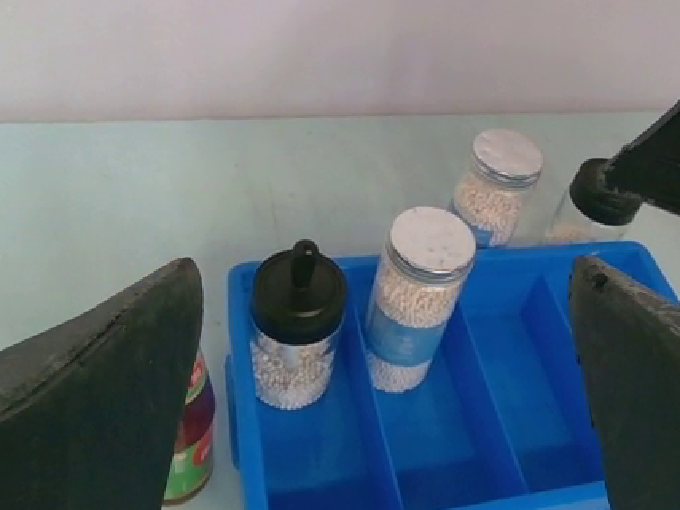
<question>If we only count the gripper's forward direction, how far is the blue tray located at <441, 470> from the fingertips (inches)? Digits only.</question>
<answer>3.0</answer>
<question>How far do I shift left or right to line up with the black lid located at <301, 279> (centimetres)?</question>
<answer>left by 5.5</answer>
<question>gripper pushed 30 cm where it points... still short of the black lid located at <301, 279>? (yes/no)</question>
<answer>no</answer>
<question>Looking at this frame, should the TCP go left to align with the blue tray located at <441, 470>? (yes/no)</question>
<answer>no</answer>
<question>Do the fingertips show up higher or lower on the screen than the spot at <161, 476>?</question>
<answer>higher</answer>
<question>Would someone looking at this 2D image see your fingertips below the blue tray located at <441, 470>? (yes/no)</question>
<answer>no</answer>
